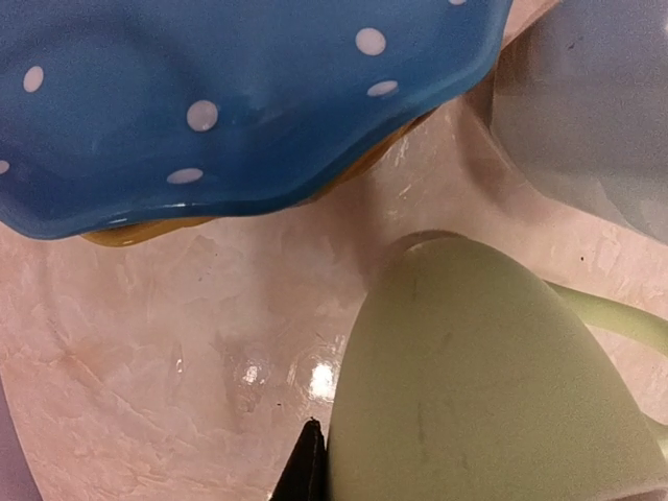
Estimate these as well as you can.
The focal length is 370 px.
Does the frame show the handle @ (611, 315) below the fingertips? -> No.
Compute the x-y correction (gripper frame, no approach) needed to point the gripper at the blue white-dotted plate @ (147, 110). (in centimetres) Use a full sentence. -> To center the blue white-dotted plate @ (147, 110) on the tool axis, the gripper moves 4.4cm left and 8.4cm up.
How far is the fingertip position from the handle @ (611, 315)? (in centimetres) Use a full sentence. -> From the end effector fingertips to the handle @ (611, 315) it is 16.0cm.
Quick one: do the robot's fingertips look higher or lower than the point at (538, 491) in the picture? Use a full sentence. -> In the picture, the robot's fingertips appear higher than the point at (538, 491).
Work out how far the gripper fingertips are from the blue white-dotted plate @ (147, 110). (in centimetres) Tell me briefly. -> Distance from the fingertips to the blue white-dotted plate: 9.6cm.
